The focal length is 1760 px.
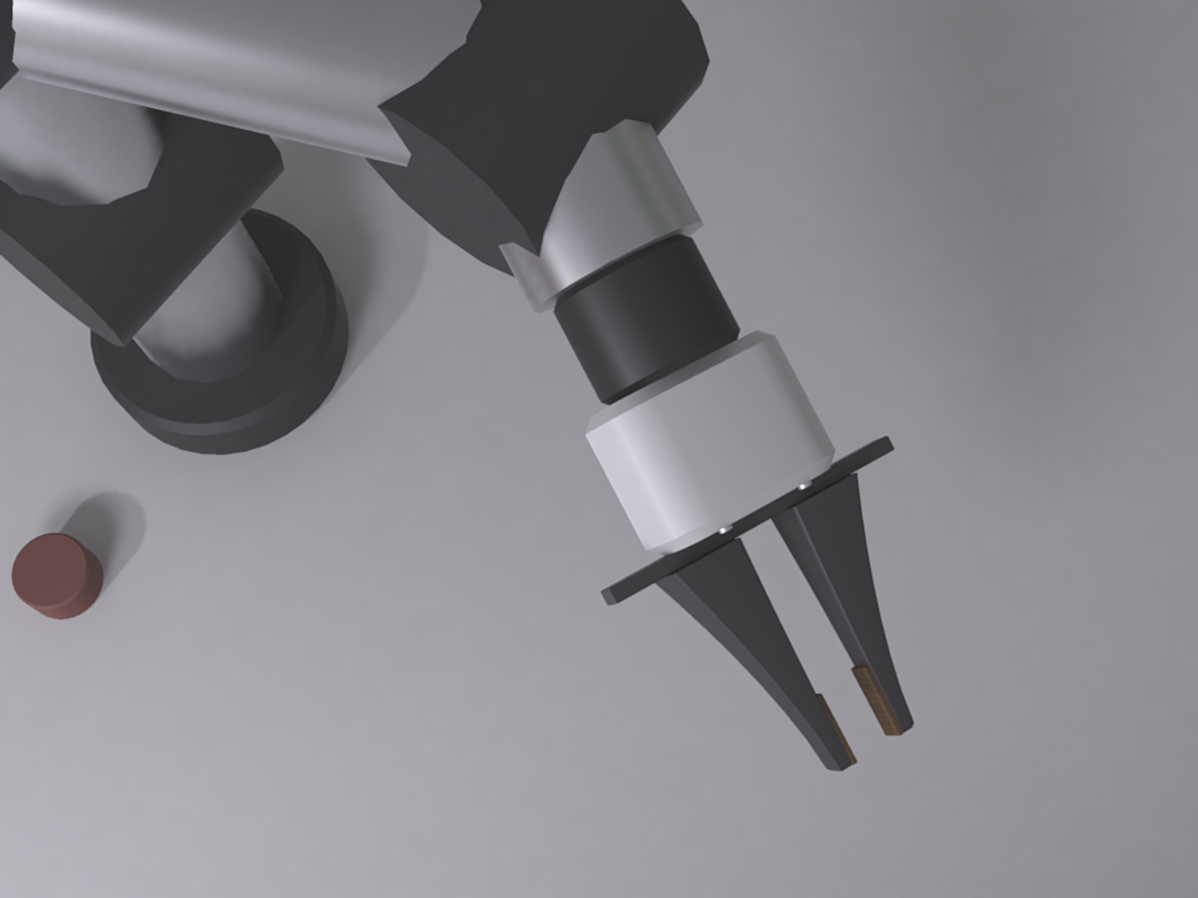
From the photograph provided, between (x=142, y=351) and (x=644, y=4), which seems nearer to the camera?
(x=644, y=4)

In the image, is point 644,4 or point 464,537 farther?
point 464,537

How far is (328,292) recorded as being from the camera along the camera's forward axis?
0.82 metres

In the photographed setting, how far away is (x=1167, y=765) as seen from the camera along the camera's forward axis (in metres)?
0.75

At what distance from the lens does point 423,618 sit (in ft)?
2.61

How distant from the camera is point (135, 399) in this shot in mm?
806

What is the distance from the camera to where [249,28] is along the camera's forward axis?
566 millimetres

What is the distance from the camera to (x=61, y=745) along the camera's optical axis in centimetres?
79.0

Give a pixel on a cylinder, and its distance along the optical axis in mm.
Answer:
(57,576), 795 mm

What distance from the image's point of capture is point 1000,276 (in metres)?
0.83

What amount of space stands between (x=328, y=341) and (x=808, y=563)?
0.29m

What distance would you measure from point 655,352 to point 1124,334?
0.31m

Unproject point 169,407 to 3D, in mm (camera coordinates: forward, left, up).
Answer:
(803, 197, 19)

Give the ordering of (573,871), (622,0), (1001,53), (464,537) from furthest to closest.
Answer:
(1001,53) > (464,537) > (573,871) > (622,0)

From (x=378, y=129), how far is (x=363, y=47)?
2.9cm

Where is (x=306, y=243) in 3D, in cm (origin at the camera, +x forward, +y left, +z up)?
(82.7, 13.8, 9.7)

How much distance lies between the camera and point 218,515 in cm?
82.1

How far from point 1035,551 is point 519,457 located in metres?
0.24
